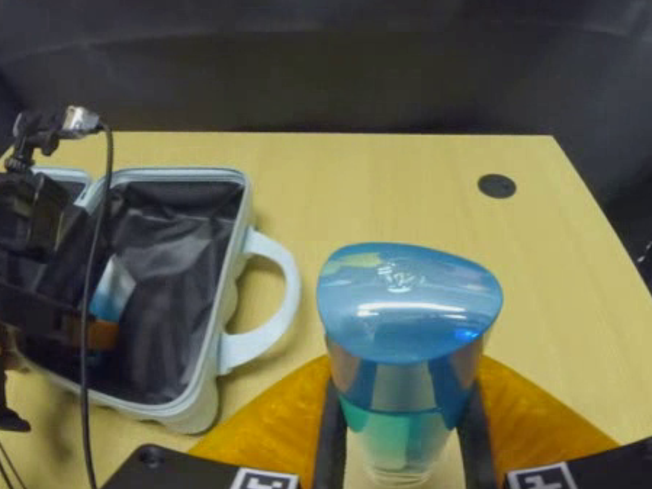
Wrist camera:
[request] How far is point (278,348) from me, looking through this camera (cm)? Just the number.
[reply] 48.5
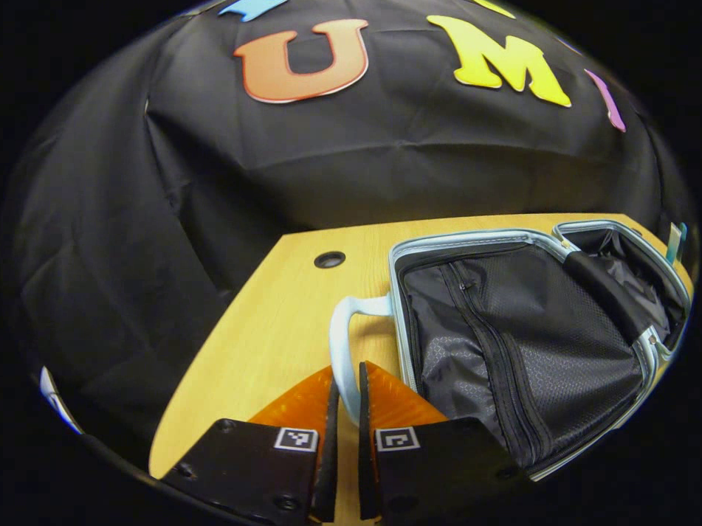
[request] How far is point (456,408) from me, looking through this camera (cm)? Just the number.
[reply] 11.2
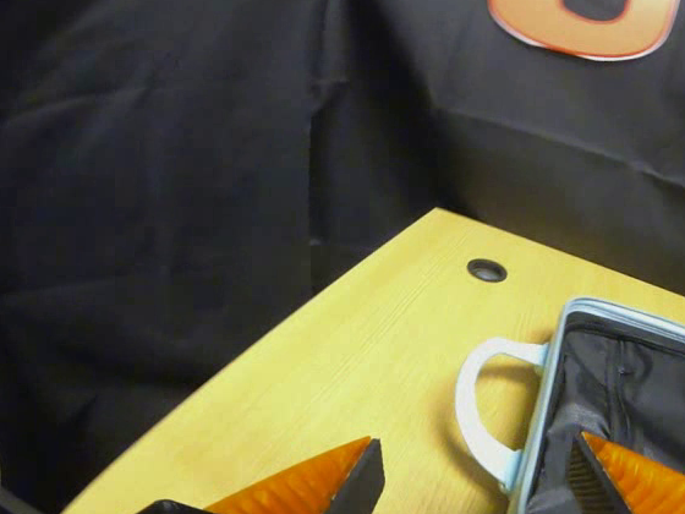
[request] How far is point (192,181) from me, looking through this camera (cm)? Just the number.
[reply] 54.0
